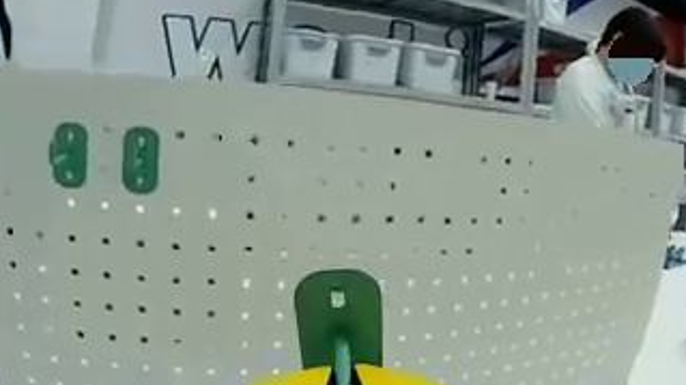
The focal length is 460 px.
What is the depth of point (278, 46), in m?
2.077
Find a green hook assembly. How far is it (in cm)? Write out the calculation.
Location: (338, 321)
Edge pixels: (299, 332), (381, 332)
Size in the image = 381 - 299 = 82 px
Physical size ≈ 2.3 cm
Distance from the camera = focal length × physical size / size in the image = 460 × 2.3 / 82 = 12.9 cm
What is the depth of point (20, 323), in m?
0.271
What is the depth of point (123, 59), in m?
2.450
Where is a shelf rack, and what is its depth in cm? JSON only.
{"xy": [407, 1], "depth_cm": 253.0}
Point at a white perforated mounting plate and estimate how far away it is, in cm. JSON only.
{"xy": [495, 252], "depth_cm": 36.7}
